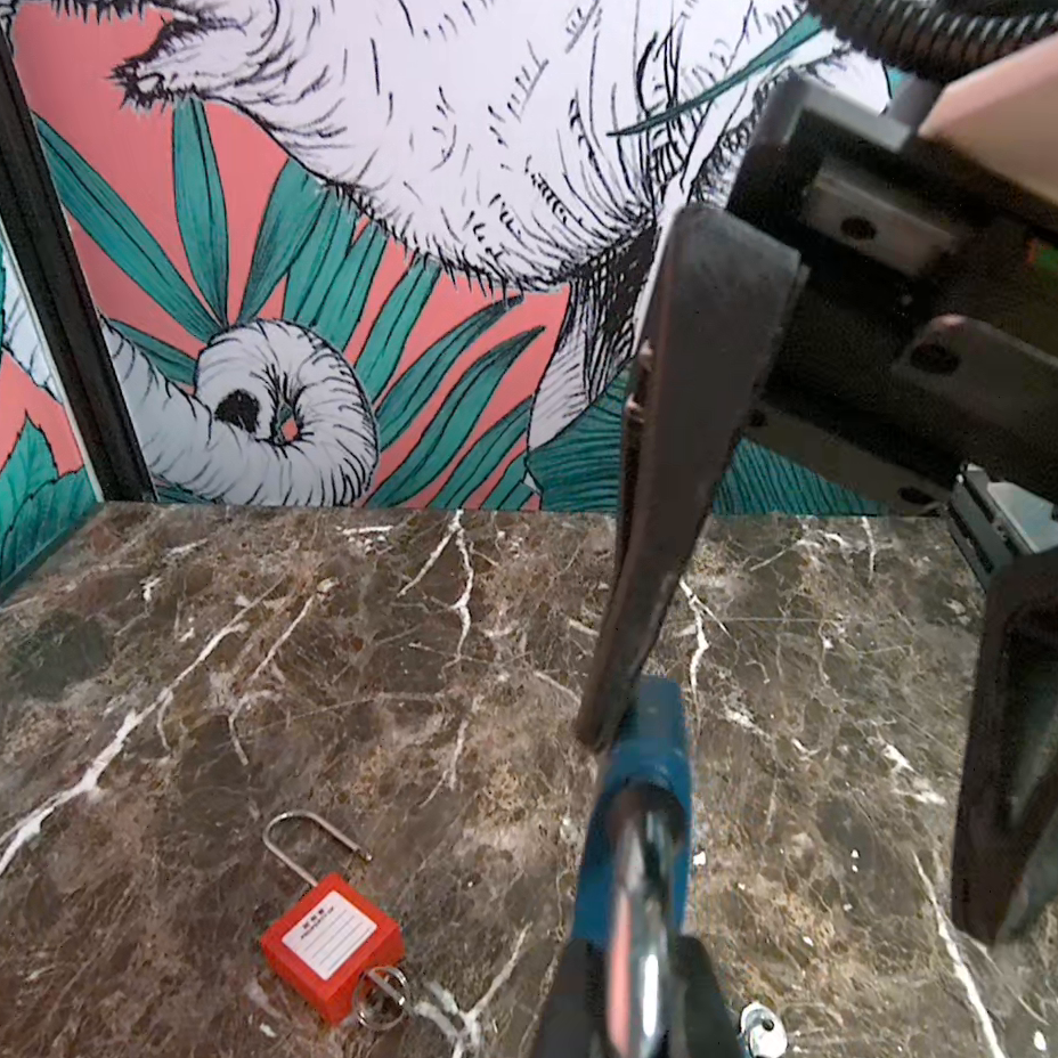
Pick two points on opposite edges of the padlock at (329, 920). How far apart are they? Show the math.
Physical size: about 5.1 cm
Edges: (277, 920), (392, 920)
Size in pixels = 392 - 277 = 115 px
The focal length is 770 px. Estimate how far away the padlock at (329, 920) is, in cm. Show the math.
Distance = focal length * physical size / size in pixels = 770 * 5.1 / 115 = 34.1 cm
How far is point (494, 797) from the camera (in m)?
0.42
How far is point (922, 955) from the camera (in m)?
0.35
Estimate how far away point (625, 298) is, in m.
0.64
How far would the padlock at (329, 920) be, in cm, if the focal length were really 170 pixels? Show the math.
Distance = focal length * physical size / size in pixels = 170 * 5.1 / 115 = 7.5 cm
